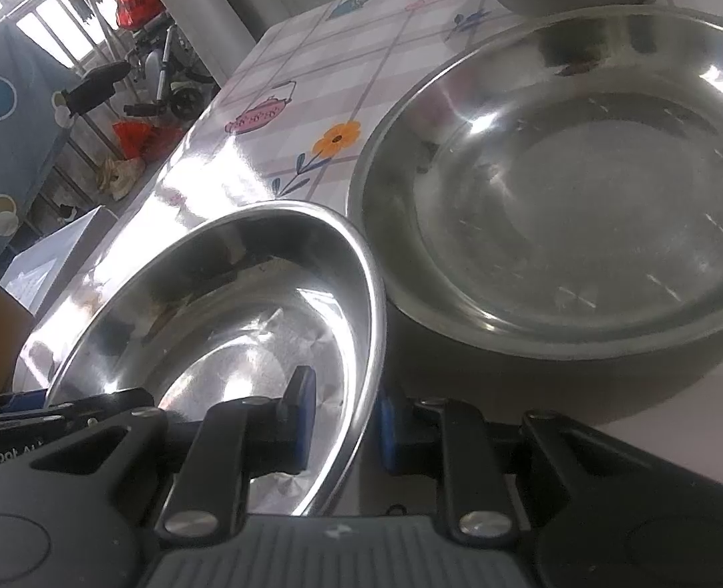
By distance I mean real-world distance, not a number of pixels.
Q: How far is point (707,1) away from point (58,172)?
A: 260.1 cm
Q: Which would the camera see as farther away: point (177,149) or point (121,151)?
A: Point (121,151)
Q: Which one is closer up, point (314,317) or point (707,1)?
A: Point (314,317)
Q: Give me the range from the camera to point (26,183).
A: 192.2 cm
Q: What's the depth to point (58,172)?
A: 211.3 cm
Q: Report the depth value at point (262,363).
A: 19.6 cm
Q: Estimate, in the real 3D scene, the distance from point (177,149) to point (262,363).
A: 35.7 cm
